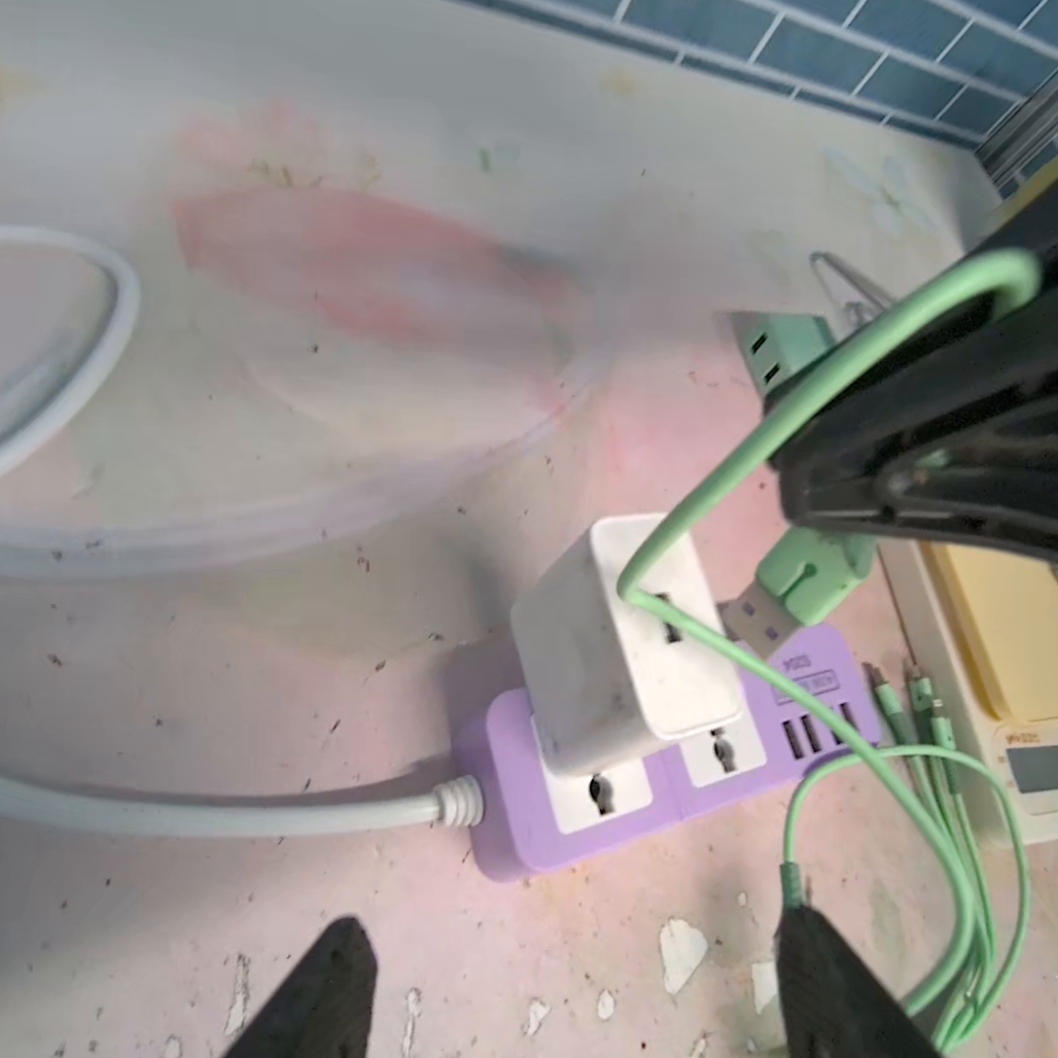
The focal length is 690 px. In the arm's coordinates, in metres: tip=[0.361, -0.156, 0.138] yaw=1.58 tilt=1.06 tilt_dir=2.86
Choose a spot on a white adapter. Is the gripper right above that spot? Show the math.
White adapter: at (628, 688)
Going straight down, the gripper lands at: (374, 941)
Offset right in the image ≈ 0.033 m
Offset up in the image ≈ 0.046 m
Image right, in the arm's axes = (cos(yaw), sin(yaw)) = (cos(1.58), sin(1.58)) = (-0.009, 1.000)
Image up, in the arm's axes = (-sin(yaw), cos(yaw)) = (-1.000, -0.009)
Move = offset right · image right + offset up · image up = 0.033 · (-0.009, 1.000) + 0.046 · (-1.000, -0.009) = (-0.046, 0.033) m
Goal = tip + move = (0.361, -0.156) + (-0.046, 0.033) = (0.315, -0.123) m
Length of the move = √((-0.046)² + 0.033²) = 0.057 m
Lined up (within 0.02 m)? 0.057 ≥ 0.02, so no
